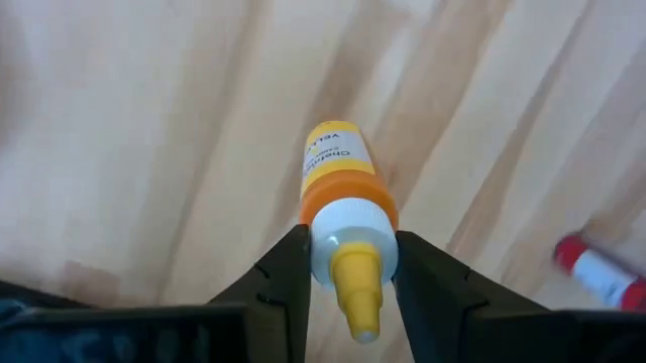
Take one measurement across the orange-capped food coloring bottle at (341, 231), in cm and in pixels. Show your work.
Real span ≈ 2.4 cm
Edges: (311, 231), (394, 231)
Span in the image = 394 - 311 = 83 px
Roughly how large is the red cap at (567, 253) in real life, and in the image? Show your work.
Real span ≈ 2.6 cm
Edges: (560, 264), (580, 235)
Span in the image = √((580 - 560)² + (264 - 235)²) = 35 px
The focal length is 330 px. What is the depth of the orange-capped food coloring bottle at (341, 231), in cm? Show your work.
Distance = focal length × real span / span in the image = 330 × 2.4 / 83 = 9.5 cm
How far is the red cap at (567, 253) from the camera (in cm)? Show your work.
Distance = focal length × real span / span in the image = 330 × 2.6 / 35 = 24.5 cm
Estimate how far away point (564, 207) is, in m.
0.242
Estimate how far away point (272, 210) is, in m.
0.235
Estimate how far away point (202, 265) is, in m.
0.247
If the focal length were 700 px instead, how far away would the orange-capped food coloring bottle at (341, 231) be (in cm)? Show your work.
Distance = focal length × real span / span in the image = 700 × 2.4 / 83 = 20.2 cm
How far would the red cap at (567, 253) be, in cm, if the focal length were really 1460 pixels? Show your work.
Distance = focal length × real span / span in the image = 1460 × 2.6 / 35 = 108.5 cm
